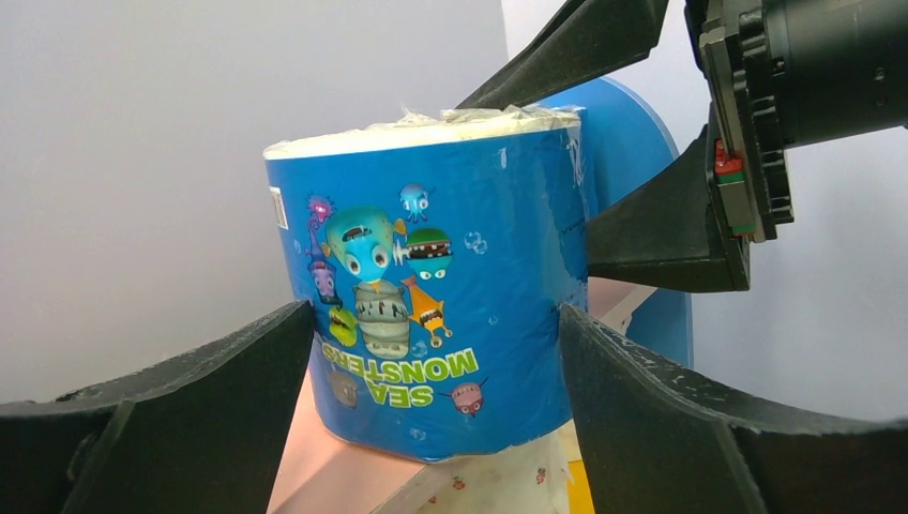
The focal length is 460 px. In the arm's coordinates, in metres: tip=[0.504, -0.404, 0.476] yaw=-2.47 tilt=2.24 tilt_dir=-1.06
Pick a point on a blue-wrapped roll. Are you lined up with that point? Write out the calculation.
Blue-wrapped roll: pixel (428, 214)
Where the gripper would land if it went straight down: (464, 460)
Offset right in the image ≈ 0.006 m (as if seen from straight overhead; perspective puts the point's pixel left of the landing spot)
Offset up in the image ≈ -0.015 m (as if seen from straight overhead; perspective puts the point's pixel above the landing spot)
Image right, in the arm's axes = (cos(yaw), sin(yaw)) = (cos(-2.47), sin(-2.47)) = (-0.783, -0.622)
Image up, in the arm's axes = (-sin(yaw), cos(yaw)) = (0.622, -0.783)
Move = offset right × image right + offset up × image up = 0.006 × (-0.783, -0.622) + (-0.015) × (0.622, -0.783) = (-0.014, 0.008) m
Target = tip + move = (0.504, -0.404) + (-0.014, 0.008) = (0.490, -0.396) m
Length of the move = √((-0.014)² + 0.008²) = 0.016 m
Lined up (within 0.02 m)? 0.016 < 0.02, so yes
